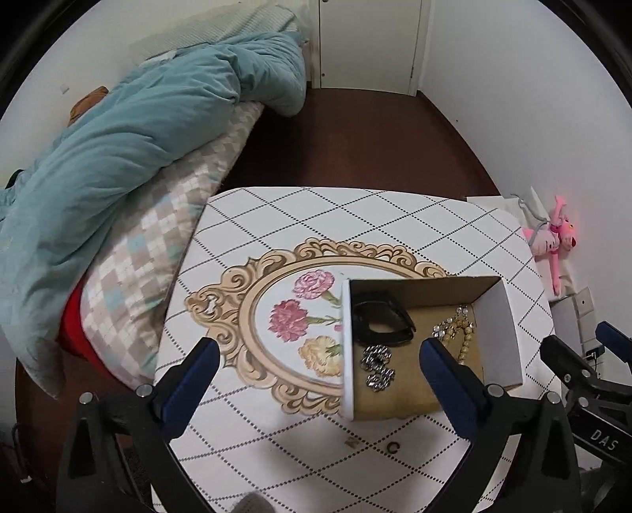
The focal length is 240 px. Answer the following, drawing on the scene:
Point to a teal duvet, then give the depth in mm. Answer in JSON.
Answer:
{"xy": [138, 130], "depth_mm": 249}

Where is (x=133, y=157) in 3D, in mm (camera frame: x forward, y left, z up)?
(253, 273, 164)

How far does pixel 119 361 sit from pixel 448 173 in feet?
4.702

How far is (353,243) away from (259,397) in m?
0.218

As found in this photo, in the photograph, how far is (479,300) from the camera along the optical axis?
246 millimetres

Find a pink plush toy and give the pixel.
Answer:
(553,240)

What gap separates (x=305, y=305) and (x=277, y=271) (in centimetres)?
5.6

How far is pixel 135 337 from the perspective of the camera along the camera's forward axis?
0.794 ft

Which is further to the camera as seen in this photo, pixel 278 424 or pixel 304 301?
pixel 304 301

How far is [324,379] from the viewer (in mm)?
229

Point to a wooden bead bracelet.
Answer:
(464, 339)

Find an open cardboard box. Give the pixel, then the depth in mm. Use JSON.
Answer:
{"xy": [500, 335], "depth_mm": 199}

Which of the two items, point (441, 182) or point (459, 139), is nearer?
point (441, 182)

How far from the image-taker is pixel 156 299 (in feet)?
0.933

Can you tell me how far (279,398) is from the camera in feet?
0.721

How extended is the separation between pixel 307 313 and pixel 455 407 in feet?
0.680

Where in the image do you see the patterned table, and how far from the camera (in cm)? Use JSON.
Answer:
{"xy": [300, 213], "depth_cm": 33.8}

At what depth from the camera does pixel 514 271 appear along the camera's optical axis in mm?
287

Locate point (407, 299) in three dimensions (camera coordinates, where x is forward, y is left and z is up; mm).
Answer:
(241, -93, -33)

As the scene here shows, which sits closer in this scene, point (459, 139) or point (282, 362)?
point (282, 362)

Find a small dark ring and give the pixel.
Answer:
(394, 446)

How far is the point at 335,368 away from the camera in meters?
0.235

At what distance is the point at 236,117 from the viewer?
531mm
